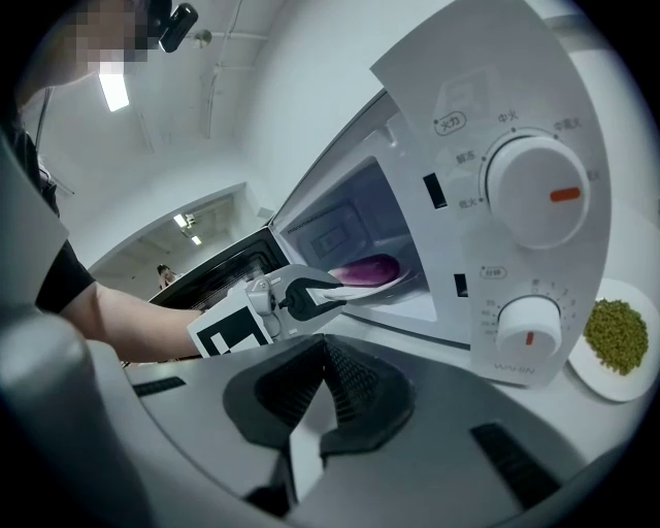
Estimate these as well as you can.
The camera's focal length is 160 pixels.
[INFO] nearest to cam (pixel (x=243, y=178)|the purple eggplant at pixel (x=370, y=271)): the purple eggplant at pixel (x=370, y=271)
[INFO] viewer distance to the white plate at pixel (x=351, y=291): 236 millimeters
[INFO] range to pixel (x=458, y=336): 128 millimeters
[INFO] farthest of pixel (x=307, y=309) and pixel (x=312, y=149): pixel (x=312, y=149)
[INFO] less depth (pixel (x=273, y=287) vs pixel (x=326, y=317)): pixel (x=273, y=287)
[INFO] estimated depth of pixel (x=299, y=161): 1475 millimeters
